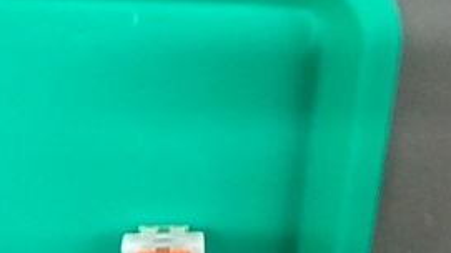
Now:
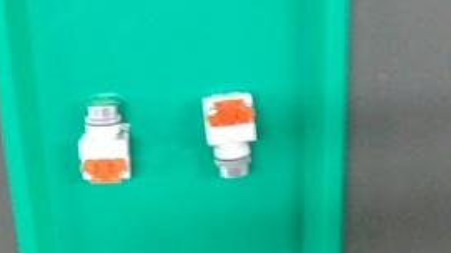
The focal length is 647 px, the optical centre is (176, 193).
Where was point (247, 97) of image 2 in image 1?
[197, 246]
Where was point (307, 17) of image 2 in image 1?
[314, 116]
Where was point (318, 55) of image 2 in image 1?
[328, 187]
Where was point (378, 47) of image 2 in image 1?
[429, 173]
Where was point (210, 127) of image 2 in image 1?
out of view
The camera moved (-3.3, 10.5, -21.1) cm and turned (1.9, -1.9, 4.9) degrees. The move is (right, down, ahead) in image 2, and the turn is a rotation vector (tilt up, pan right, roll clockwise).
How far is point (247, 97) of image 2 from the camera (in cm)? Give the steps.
Same point in image 1: (197, 246)
Lens distortion: small
With the camera's turn undone = (197, 246) rotated by (-1.9, 1.9, -4.9) degrees = (224, 265)
Disparity in y = 265 - 97 = 168 px
Pixels from centre = 265 - 193 = 72 px
Depth = (focal length * move down - pixels from centre * move ahead) / disparity = (647 * 10.5 - 72 * (-21.1)) / 168 = (6793.5 - (-1519.2)) / 168 = 8312.7 / 168 = 49.5 cm
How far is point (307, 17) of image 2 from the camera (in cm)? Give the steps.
Same point in image 1: (314, 116)
Lens distortion: small
With the camera's turn undone = (314, 116) rotated by (-1.9, 1.9, -4.9) degrees = (330, 125)
Disparity in y = 125 - 17 = 108 px
Pixels from centre = 125 - 193 = -68 px
Depth = (focal length * move down - pixels from centre * move ahead) / disparity = (647 * 10.5 - (-68) * (-21.1)) / 108 = (6793.5 - 1434.8) / 108 = 5358.7 / 108 = 49.6 cm
